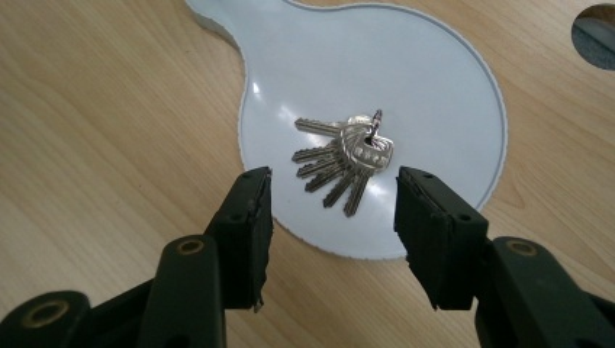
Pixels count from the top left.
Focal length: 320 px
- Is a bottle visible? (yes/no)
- No
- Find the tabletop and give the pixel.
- (547,73)
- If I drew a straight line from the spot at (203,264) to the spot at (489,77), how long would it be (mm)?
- 210 millimeters
